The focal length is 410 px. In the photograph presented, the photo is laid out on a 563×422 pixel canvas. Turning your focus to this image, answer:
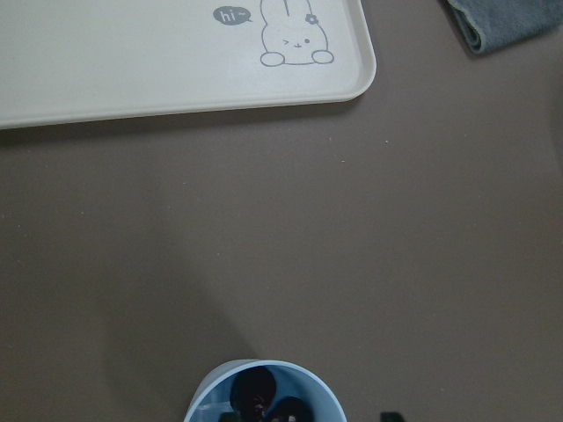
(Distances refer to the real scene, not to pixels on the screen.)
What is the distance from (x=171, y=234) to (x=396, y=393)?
186mm

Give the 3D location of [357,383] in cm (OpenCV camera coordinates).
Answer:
(5.1, 11.4, 27.4)

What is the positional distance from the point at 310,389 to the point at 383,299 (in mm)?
99

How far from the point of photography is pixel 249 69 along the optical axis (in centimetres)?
30.2

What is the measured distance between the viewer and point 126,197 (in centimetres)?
26.3

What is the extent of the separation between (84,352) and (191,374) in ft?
0.207

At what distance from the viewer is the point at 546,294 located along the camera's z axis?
0.328m

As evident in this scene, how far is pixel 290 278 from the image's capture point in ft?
0.914

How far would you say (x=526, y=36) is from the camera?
375 mm

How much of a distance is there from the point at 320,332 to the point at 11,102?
24.8cm

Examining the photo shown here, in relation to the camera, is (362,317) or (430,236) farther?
(430,236)

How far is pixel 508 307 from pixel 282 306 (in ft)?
0.594

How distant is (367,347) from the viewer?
281 mm

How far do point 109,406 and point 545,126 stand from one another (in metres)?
0.409

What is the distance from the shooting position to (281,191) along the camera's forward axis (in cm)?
29.0

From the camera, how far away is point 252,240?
0.911 feet

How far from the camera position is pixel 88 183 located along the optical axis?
259mm

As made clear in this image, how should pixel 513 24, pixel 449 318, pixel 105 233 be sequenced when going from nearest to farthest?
pixel 105 233, pixel 449 318, pixel 513 24

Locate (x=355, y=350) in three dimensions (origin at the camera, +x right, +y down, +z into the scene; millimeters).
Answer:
(50, 93, 279)

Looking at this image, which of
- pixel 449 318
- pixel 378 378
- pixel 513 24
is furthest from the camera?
pixel 513 24

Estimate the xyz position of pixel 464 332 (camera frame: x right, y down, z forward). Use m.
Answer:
(0.135, 0.088, 0.302)

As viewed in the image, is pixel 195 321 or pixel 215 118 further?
pixel 215 118

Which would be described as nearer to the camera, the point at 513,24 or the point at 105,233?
the point at 105,233
